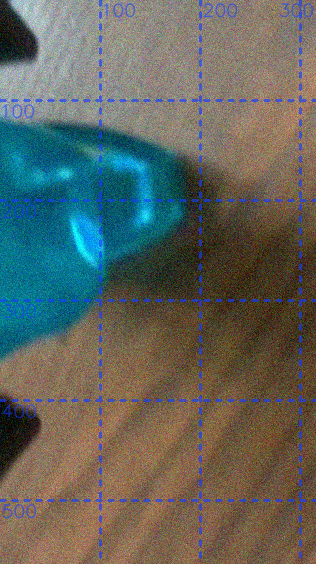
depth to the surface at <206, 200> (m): 0.195
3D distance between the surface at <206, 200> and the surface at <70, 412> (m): 0.082
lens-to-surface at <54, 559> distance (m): 0.227
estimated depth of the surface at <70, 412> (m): 0.216
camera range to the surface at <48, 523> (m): 0.225
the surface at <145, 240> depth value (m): 0.193
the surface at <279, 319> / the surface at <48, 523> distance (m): 0.103
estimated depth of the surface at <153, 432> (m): 0.213
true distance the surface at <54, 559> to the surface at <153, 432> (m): 0.056
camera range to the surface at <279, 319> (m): 0.200
